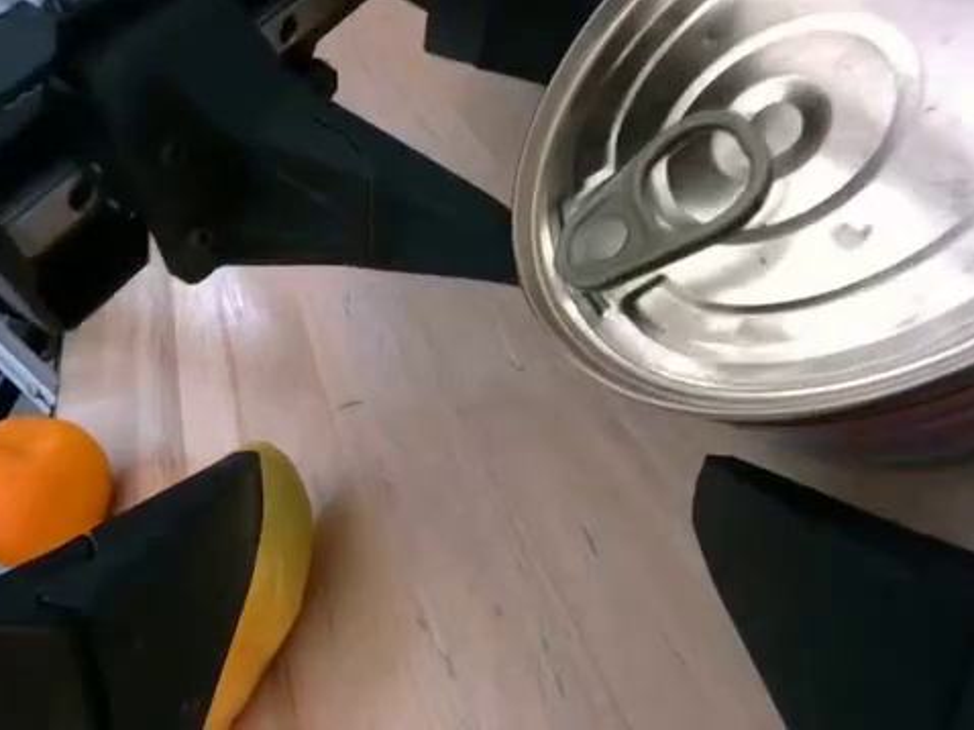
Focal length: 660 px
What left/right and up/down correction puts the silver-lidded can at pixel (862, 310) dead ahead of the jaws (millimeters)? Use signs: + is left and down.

-45, -34

